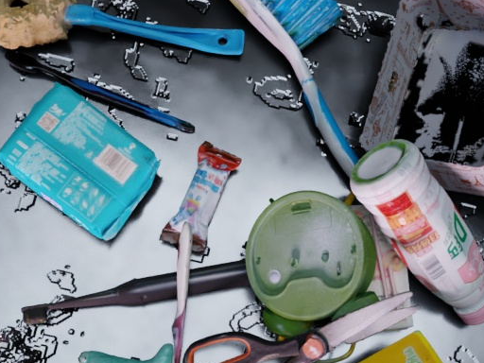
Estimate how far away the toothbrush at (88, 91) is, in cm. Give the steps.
Opposite edges: (4, 55), (194, 131)
Real size across the line of sight ~ 19.5 cm
Apparent size = sqrt((194 - 4)**2 + (131 - 55)**2) = 205 px
Focal length ~ 870 px
Depth = focal length * real size / apparent size = 870 * 19.5 / 205 = 82.8 cm
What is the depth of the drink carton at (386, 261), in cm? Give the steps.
Opposite edges: (361, 205), (389, 330)
Real size across the line of sight ~ 12.2 cm
Apparent size = sqrt((389 - 361)**2 + (330 - 205)**2) = 128 px
Depth = focal length * real size / apparent size = 870 * 12.2 / 128 = 82.9 cm
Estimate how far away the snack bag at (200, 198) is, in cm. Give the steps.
Opposite edges: (213, 145), (172, 245)
Real size across the line of sight ~ 10.2 cm
Apparent size = sqrt((213 - 172)**2 + (245 - 145)**2) = 108 px
Depth = focal length * real size / apparent size = 870 * 10.2 / 108 = 82.2 cm
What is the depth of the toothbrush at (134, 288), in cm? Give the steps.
Opposite edges: (23, 313), (247, 272)
Real size across the line of sight ~ 21.0 cm
Apparent size = sqrt((247 - 23)**2 + (313 - 272)**2) = 228 px
Depth = focal length * real size / apparent size = 870 * 21.0 / 228 = 80.1 cm
